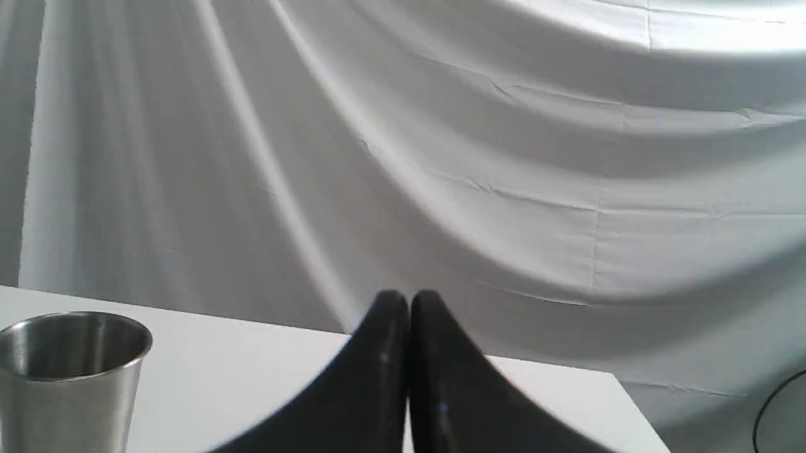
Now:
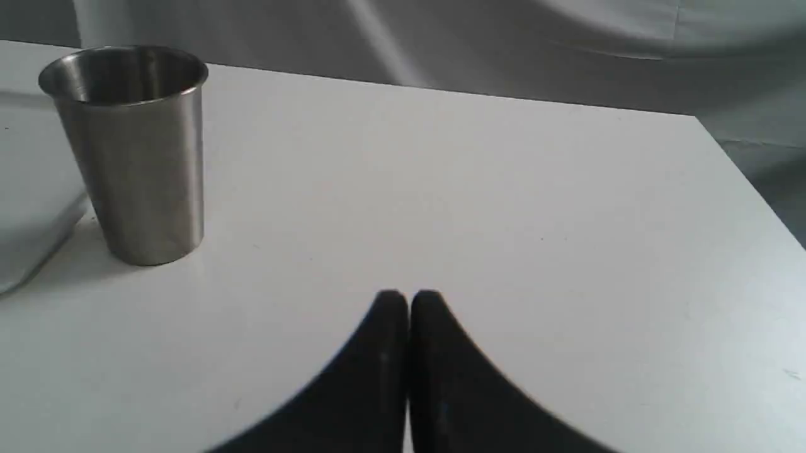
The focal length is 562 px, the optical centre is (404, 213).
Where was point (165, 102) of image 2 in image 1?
[106, 376]
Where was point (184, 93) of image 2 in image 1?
[126, 366]
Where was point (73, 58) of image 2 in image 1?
[23, 324]
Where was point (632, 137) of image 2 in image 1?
[560, 388]
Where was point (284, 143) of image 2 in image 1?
[219, 393]
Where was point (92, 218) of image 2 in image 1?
out of view
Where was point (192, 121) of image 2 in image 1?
[127, 392]
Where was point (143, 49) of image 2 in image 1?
[94, 315]
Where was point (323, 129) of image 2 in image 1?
[260, 377]
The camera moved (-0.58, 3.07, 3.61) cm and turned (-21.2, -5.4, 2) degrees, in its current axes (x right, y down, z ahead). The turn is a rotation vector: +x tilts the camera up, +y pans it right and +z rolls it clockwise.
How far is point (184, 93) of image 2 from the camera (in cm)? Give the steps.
In image 1: (126, 366)
Lens distortion: small
Without the rotation = (126, 366) rotated by (21.2, 5.4, -2) degrees = (199, 160)
Parallax in y = 160 - 93 = 67 px
Pixels from centre = 160 - 213 = -53 px
Depth = (focal length × move down - pixels from centre × move ahead) / parallax = (562 × 3.07 - (-53) × 3.61) / 67 = (1725.34 - (-191.33)) / 67 = 1916.67 / 67 = 28.6 cm
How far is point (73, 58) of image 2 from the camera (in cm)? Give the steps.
In image 1: (23, 324)
Lens distortion: small
Without the rotation = (23, 324) rotated by (21.2, 5.4, -2) degrees = (99, 125)
Parallax in y = 125 - 58 = 67 px
Pixels from centre = 125 - 213 = -88 px
Depth = (focal length × move down - pixels from centre × move ahead) / parallax = (562 × 3.07 - (-88) × 3.61) / 67 = (1725.34 - (-317.68)) / 67 = 2043.02 / 67 = 30.5 cm
